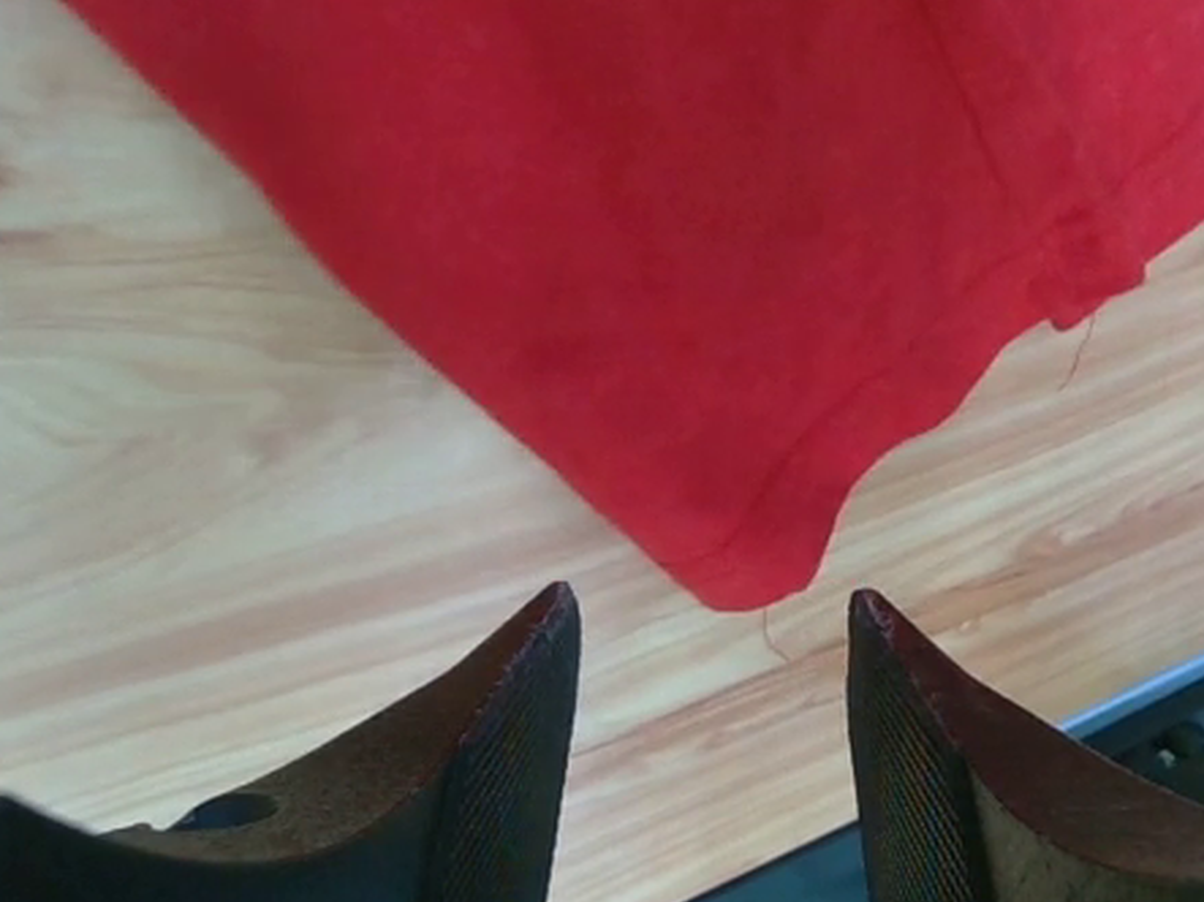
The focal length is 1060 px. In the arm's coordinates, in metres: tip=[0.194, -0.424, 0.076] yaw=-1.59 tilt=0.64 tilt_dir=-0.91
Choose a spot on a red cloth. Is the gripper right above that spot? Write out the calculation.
Red cloth: pixel (713, 129)
Going straight down, the gripper lands at: (550, 460)
Offset right in the picture: about 0.033 m
Offset up in the picture: about 0.057 m
Picture right, in the arm's axes = (cos(yaw), sin(yaw)) = (cos(-1.59), sin(-1.59)) = (-0.019, -1.000)
Picture up, in the arm's axes = (-sin(yaw), cos(yaw)) = (1.000, -0.019)
Move = offset right * picture right + offset up * picture up = 0.033 * (-0.019, -1.000) + 0.057 * (1.000, -0.019) = (0.056, -0.034) m
Target = tip + move = (0.194, -0.424) + (0.056, -0.034) = (0.250, -0.458) m
Distance to move = sqrt(0.056^2 + (-0.034)^2) = 0.066 m
Lined up (within 0.02 m)? 0.066 >= 0.02, so no
